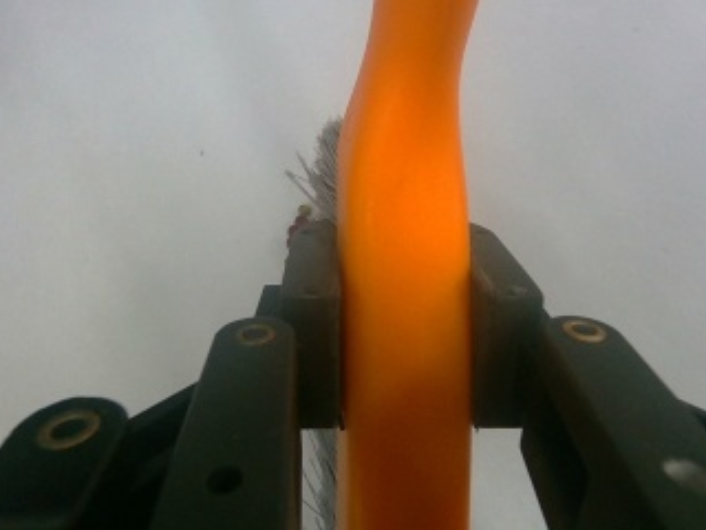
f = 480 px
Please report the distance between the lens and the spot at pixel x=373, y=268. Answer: 0.067 metres
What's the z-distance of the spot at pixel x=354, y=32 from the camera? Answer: 0.226 metres
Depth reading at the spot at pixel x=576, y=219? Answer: 0.205 metres
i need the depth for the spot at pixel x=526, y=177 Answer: 0.209 metres
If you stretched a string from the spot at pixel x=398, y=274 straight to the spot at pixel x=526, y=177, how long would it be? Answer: 0.163 metres
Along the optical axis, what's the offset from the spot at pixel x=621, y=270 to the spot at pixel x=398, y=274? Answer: -0.133 metres
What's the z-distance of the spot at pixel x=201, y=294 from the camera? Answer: 0.211 metres
